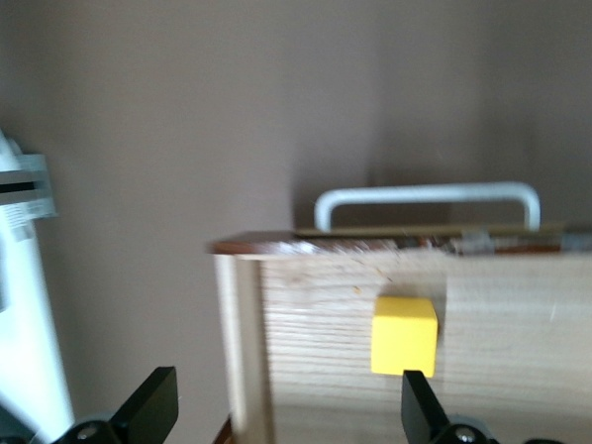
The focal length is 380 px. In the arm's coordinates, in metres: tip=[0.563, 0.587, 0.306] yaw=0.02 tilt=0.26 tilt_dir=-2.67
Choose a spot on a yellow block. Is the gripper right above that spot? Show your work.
Yellow block: at (406, 321)
Going straight down, the gripper lands at: (352, 259)
Error right in the image: about 0.048 m
Error up in the image: about -0.035 m
Image right, in the arm's axes = (cos(yaw), sin(yaw)) = (cos(0.02), sin(0.02)) = (1.000, 0.020)
Image up, in the arm's axes = (-sin(yaw), cos(yaw)) = (-0.020, 1.000)
Move = error right * image right + error up * image up = 0.048 * (1.000, 0.020) + (-0.035) * (-0.020, 1.000) = (0.049, -0.034) m
New position = tip + move = (0.563, 0.587) + (0.049, -0.034) = (0.612, 0.553) m
Length of the move = sqrt(0.049^2 + (-0.034)^2) = 0.060 m
Lined up (within 0.02 m)? 0.060 >= 0.02, so no
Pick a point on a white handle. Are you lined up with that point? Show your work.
White handle: at (498, 190)
Going straight down, the gripper lands at: (352, 259)
Error right in the image: about 0.111 m
Error up in the image: about 0.064 m
Image right, in the arm's axes = (cos(yaw), sin(yaw)) = (cos(0.02), sin(0.02)) = (1.000, 0.020)
Image up, in the arm's axes = (-sin(yaw), cos(yaw)) = (-0.020, 1.000)
Move = error right * image right + error up * image up = 0.111 * (1.000, 0.020) + 0.064 * (-0.020, 1.000) = (0.110, 0.066) m
New position = tip + move = (0.563, 0.587) + (0.110, 0.066) = (0.673, 0.653) m
Length of the move = sqrt(0.110^2 + 0.066^2) = 0.128 m
Lined up (within 0.02 m)? 0.128 >= 0.02, so no
